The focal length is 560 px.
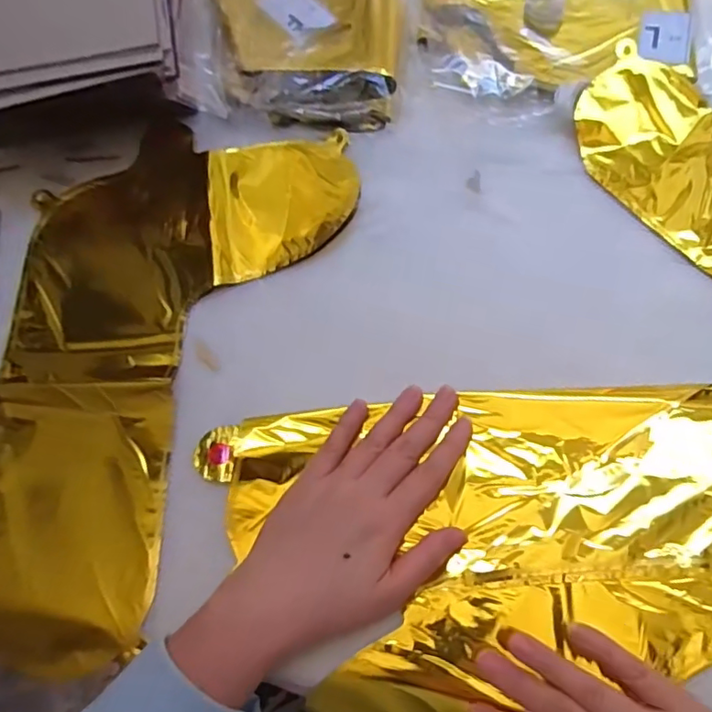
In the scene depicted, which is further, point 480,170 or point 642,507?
point 480,170

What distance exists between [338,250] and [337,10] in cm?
23.0

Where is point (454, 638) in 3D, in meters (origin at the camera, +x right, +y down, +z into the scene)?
(0.060, 0.173, 0.314)

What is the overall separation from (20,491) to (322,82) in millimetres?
365

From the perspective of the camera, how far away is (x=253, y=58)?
1.679 feet

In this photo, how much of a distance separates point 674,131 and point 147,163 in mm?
419

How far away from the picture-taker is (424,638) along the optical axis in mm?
317

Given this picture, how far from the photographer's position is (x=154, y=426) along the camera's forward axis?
403mm

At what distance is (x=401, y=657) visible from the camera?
0.314 metres

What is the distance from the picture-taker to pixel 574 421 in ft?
1.162

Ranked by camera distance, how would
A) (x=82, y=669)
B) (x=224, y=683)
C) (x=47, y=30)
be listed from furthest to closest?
(x=47, y=30) > (x=82, y=669) > (x=224, y=683)

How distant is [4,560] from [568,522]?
14.09 inches

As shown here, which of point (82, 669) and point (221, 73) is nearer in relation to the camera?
point (82, 669)

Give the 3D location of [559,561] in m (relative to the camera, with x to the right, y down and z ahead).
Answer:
(0.127, 0.129, 0.319)

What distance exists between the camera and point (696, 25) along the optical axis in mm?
467

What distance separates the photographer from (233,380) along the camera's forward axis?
0.417m

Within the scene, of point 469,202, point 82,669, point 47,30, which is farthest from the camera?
point 47,30

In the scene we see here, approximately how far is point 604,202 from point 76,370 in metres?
0.409

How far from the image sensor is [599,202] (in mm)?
428

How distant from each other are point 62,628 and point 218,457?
13.8cm

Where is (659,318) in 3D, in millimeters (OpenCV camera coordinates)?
(234, -28, 404)

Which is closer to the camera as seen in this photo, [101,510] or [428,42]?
[101,510]

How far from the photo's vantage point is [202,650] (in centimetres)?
30.0
